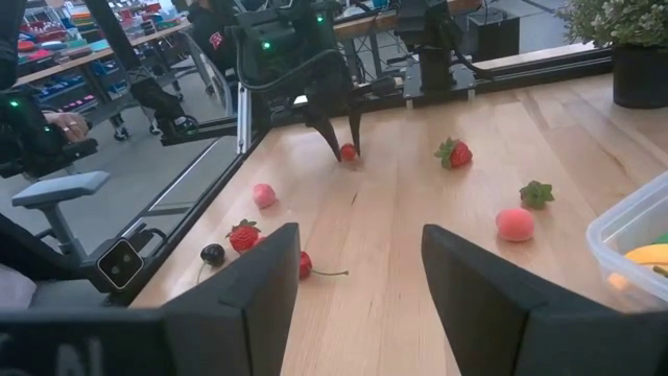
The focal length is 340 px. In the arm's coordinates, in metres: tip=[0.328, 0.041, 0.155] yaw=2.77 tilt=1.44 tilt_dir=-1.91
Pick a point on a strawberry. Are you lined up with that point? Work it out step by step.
Strawberry: at (453, 151)
Spot straight below the gripper: below the image
Offset right in the image ≈ 0.113 m
Offset up in the image ≈ 0.307 m
Image right, in the arm's axes = (cos(yaw), sin(yaw)) = (cos(2.77), sin(2.77)) = (-0.932, 0.363)
Image up, in the arm's axes = (-sin(yaw), cos(yaw)) = (-0.363, -0.932)
Move = offset right × image right + offset up × image up = 0.113 × (-0.932, 0.363) + 0.307 × (-0.363, -0.932) = (-0.217, -0.245) m
Target = tip + move = (0.328, 0.041) + (-0.217, -0.245) = (0.111, -0.204) m
Length of the move = √((-0.217)² + (-0.245)²) = 0.327 m
Lined up (within 0.02 m)? 0.327 ≥ 0.02, so no
